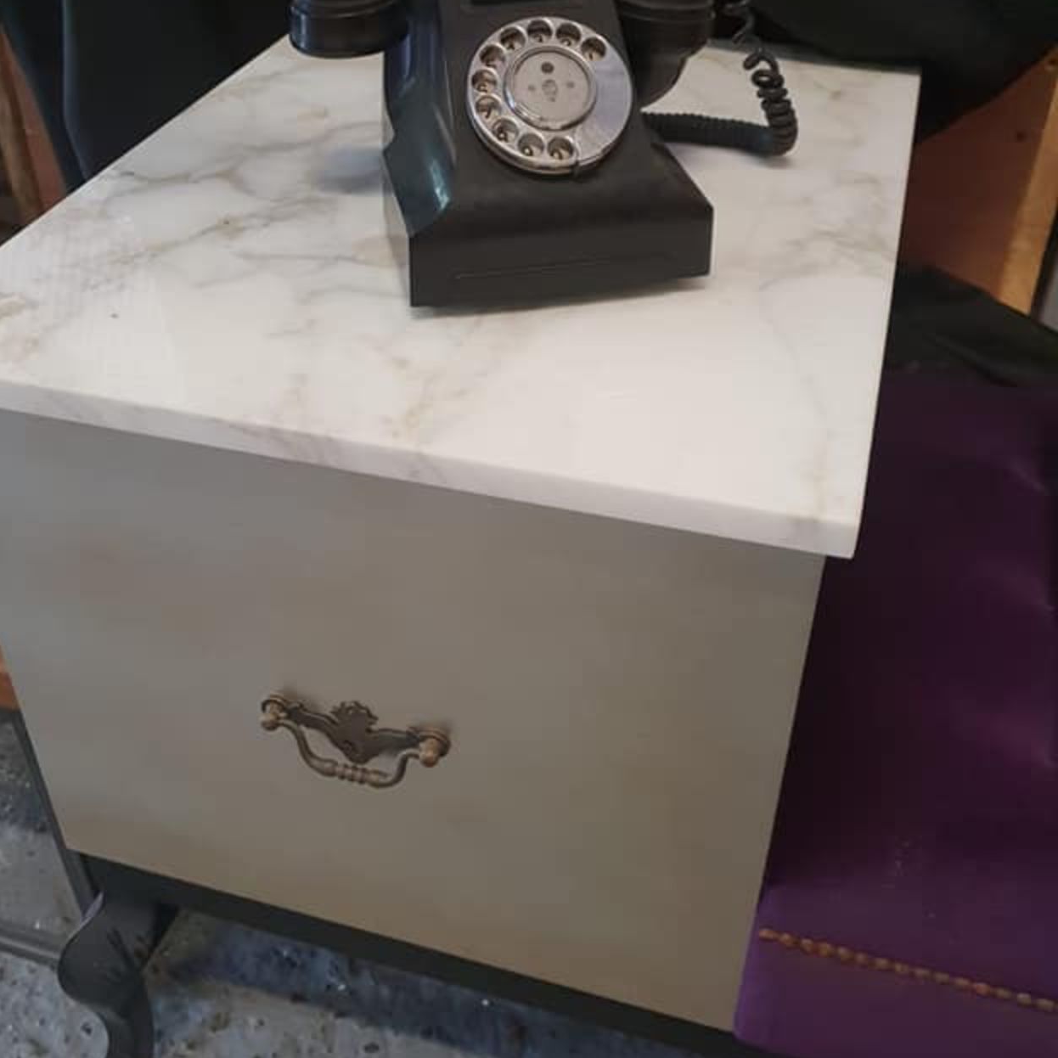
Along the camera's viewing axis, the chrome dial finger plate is 0.878 metres out.
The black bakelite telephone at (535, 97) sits 0.877 metres from the camera.
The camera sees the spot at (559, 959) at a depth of 0.982 metres.
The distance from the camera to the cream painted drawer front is 0.868 metres.
